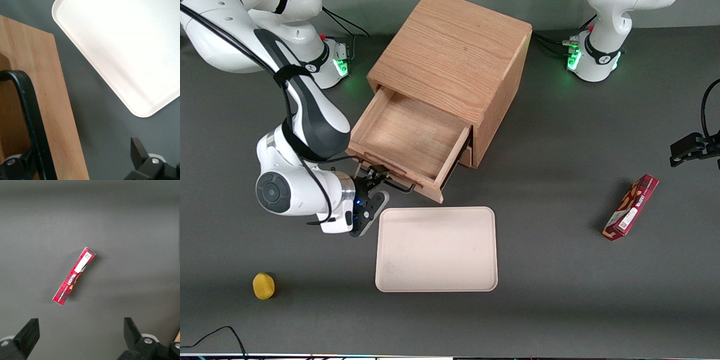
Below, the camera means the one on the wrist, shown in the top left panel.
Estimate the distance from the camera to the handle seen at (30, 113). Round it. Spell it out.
eleven centimetres
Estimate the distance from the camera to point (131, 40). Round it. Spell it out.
thirty-three centimetres
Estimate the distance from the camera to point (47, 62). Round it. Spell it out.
twenty centimetres
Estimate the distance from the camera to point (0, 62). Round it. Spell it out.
fourteen centimetres
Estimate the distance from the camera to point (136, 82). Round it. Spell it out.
thirty-four centimetres
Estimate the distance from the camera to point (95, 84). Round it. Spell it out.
thirty-nine centimetres
